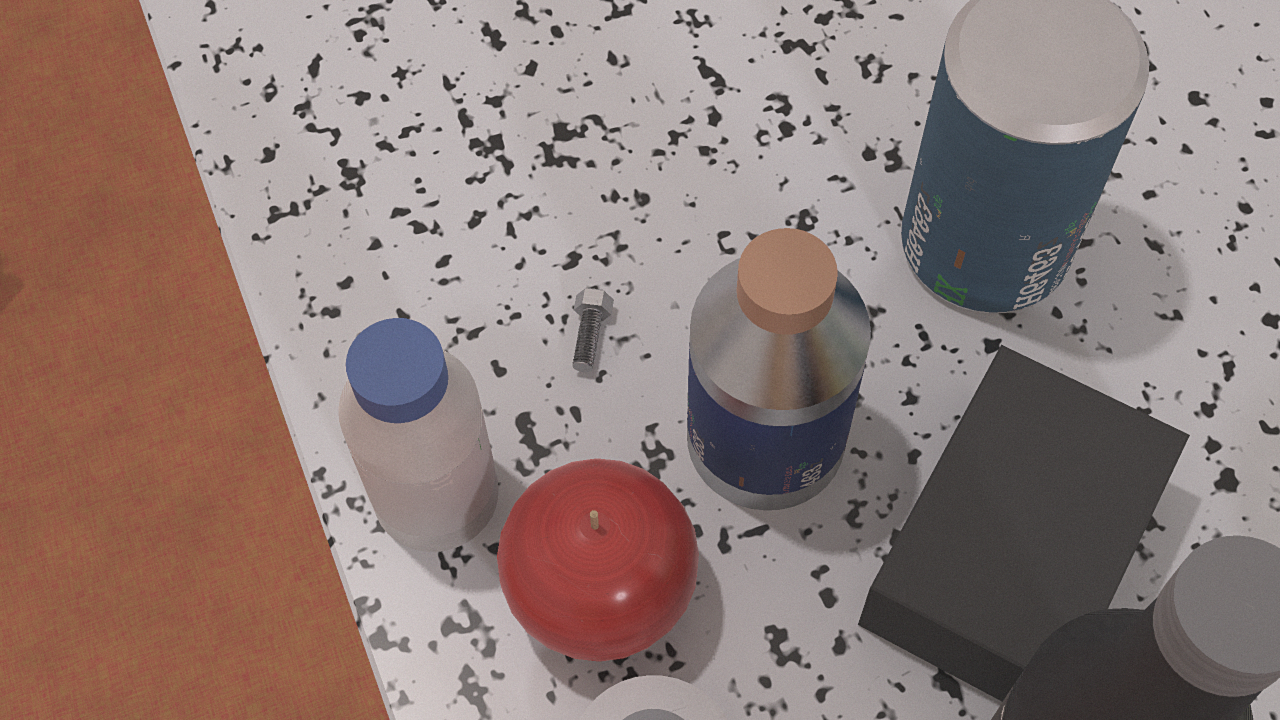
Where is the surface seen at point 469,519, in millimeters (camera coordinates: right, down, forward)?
(-59, 55, 594)

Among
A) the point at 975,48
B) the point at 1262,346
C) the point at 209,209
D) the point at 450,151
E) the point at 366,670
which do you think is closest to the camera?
the point at 975,48

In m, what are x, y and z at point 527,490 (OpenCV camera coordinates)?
(-0.037, 0.043, 0.568)

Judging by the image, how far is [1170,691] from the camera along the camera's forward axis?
1.229 ft

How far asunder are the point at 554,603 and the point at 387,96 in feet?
0.823

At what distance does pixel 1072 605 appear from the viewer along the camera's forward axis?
0.553 meters

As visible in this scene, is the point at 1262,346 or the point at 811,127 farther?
the point at 811,127

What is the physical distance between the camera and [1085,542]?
1.848 feet

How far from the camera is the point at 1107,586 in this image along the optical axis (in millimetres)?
556

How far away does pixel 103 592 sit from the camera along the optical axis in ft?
4.674

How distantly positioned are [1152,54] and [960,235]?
0.520 feet

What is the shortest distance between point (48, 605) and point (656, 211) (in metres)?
0.938

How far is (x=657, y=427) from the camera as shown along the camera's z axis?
62.8 centimetres

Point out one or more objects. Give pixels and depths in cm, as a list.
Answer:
- bottle [417, 436]: 53.4 cm
- bolt [590, 325]: 63.7 cm

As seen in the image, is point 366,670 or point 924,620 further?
point 366,670

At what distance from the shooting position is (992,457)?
0.577 m

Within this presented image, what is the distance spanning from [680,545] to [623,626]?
3.2 centimetres

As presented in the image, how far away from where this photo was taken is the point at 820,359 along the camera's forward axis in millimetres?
531
